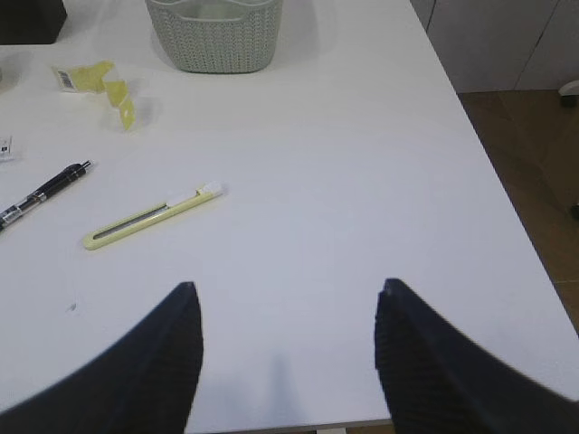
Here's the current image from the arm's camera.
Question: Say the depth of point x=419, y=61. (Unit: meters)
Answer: 0.566 m or so.

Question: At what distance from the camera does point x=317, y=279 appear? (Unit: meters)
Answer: Estimated at 0.368 m.

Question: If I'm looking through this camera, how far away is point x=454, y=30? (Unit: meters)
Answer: It's 1.393 m away.

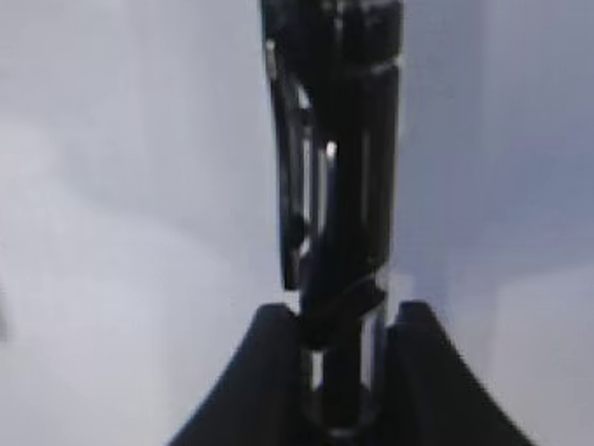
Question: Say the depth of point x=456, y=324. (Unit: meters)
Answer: 0.150 m or so.

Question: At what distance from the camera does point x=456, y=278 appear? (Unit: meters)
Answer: Estimated at 0.145 m.

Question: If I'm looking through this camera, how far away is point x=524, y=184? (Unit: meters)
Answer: It's 0.133 m away.

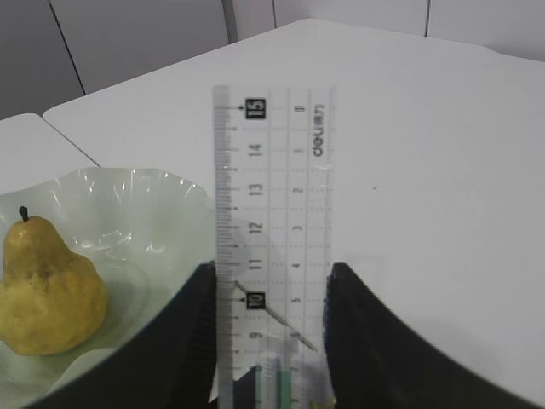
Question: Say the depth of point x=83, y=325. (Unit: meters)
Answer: 0.269 m or so.

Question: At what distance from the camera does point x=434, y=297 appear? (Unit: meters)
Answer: Estimated at 0.297 m.

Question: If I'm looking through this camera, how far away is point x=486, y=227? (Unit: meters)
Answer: It's 0.349 m away.

